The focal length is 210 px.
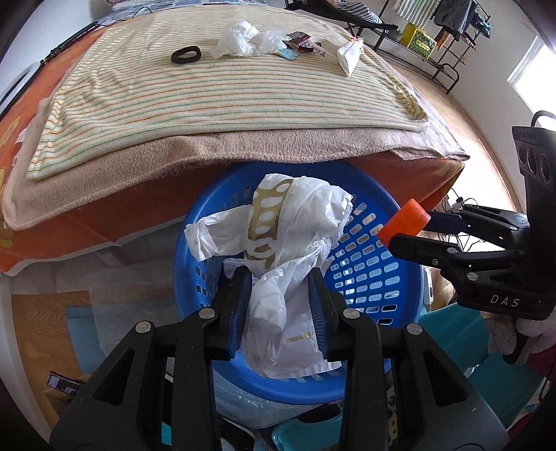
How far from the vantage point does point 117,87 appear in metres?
0.14

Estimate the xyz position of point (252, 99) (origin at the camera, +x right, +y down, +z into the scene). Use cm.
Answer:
(-2.3, -10.4, 16.4)

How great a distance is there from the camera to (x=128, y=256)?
0.34 metres

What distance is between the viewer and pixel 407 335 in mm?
60

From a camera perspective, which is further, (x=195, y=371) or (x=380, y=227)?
(x=380, y=227)

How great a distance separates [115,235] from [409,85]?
0.61m

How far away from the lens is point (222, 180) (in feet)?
0.62

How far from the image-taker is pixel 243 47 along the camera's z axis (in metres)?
0.17

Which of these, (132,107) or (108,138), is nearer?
(108,138)

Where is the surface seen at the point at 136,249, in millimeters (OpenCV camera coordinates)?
(-276, 59, 346)

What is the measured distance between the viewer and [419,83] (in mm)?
1420

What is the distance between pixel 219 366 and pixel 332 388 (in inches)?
3.84

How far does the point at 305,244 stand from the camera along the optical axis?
4.34 inches

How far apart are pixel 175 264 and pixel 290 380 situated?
0.478 ft

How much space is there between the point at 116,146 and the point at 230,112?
0.09m

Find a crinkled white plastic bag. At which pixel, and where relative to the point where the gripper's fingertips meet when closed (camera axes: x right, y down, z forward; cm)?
(285, 236), offset (0.4, -2.6, -2.1)

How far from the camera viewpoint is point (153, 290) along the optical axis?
337 millimetres
